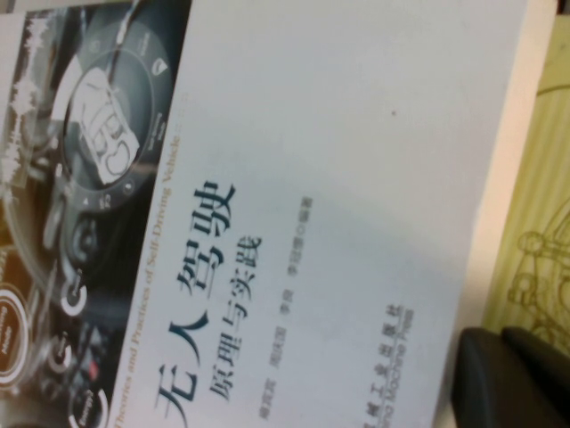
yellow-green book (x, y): x=543, y=197
